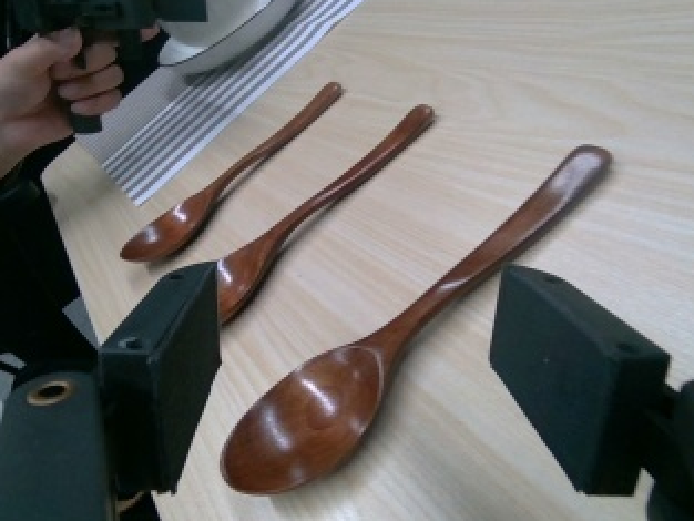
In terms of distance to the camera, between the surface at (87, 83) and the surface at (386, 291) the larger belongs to the surface at (87, 83).
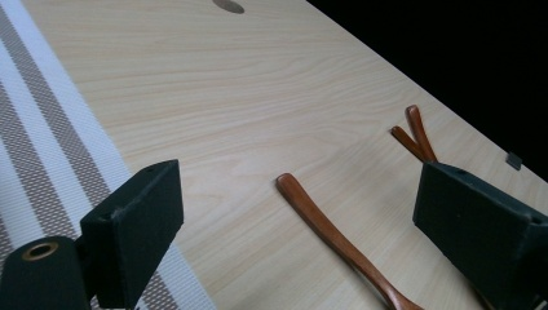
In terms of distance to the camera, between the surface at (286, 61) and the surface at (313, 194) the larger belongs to the surface at (286, 61).
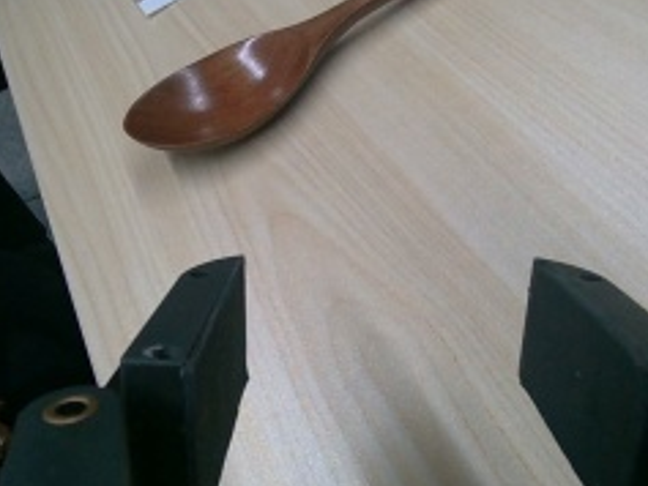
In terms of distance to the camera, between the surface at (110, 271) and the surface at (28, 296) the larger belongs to the surface at (28, 296).
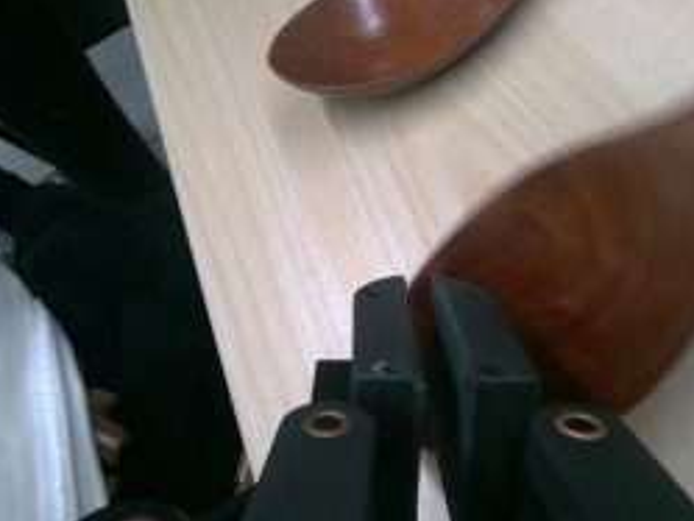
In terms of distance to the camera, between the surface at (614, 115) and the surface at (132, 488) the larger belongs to the surface at (132, 488).
